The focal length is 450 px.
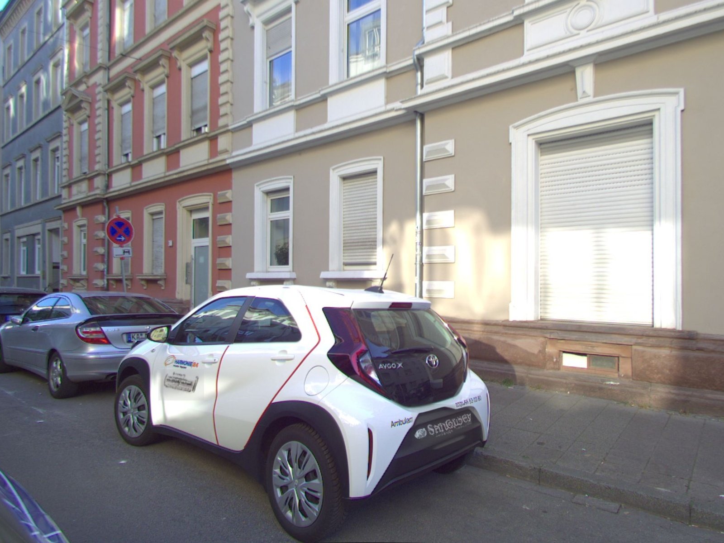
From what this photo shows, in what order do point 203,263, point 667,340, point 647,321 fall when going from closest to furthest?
point 667,340
point 647,321
point 203,263

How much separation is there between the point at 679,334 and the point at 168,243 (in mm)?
12097

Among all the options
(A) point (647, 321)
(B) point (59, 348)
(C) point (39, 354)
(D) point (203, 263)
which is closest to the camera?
(A) point (647, 321)

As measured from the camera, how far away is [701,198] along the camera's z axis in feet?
16.0

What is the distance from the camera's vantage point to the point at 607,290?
5681 mm

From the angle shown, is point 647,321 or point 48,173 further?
point 48,173

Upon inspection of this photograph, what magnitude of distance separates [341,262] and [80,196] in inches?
503

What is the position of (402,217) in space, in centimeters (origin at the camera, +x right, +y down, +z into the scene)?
(69, -89, 772)

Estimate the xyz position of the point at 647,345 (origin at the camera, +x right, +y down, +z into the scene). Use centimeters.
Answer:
(327, 82, 508)

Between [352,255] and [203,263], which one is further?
[203,263]

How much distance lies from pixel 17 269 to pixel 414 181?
78.3 ft

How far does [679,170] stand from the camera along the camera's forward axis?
16.3 ft

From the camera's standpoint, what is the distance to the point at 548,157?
6237mm

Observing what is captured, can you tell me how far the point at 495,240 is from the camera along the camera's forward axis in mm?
6401

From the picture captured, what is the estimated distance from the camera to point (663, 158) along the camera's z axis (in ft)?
16.8

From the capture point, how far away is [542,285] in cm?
621

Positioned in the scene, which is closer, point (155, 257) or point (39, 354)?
point (39, 354)

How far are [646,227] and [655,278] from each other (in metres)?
0.60

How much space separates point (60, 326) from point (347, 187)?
5133 mm

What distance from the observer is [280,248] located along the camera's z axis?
10600 mm

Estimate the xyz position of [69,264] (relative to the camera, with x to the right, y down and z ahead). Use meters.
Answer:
(-11.23, -0.28, 17.63)

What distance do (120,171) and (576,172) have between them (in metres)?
14.2

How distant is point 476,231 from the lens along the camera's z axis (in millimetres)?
6583
